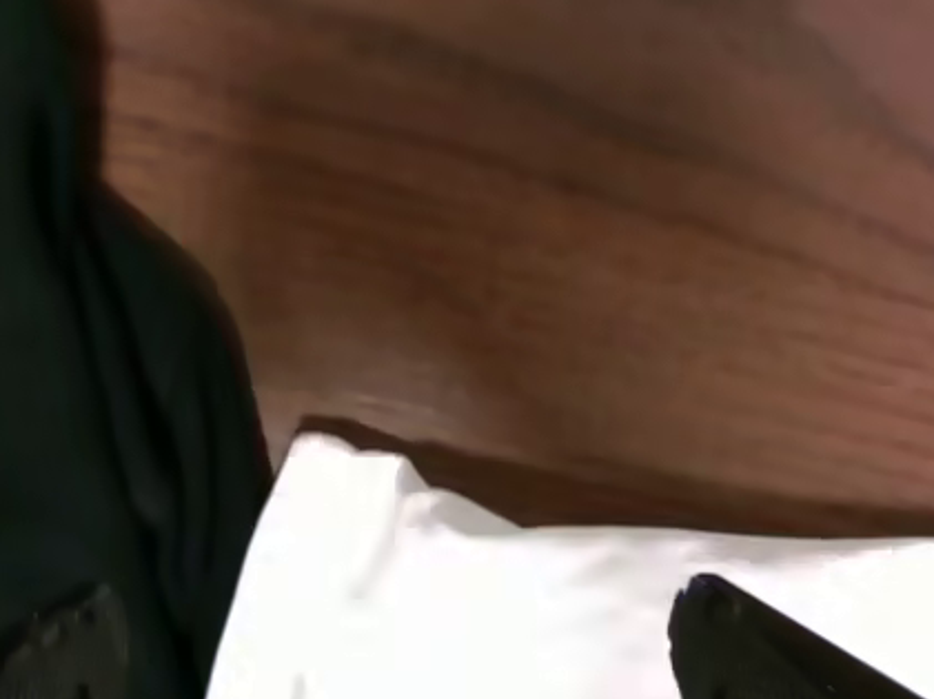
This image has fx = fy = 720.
<question>Is the white fabric at 447,633 beyond where the jaws end up after a 0.9 inches advance along their pointing direction?</question>
<answer>Yep.</answer>
<question>Gripper aimed at the white fabric at 447,633, within 1.1 inches?</question>
<answer>Nope.</answer>
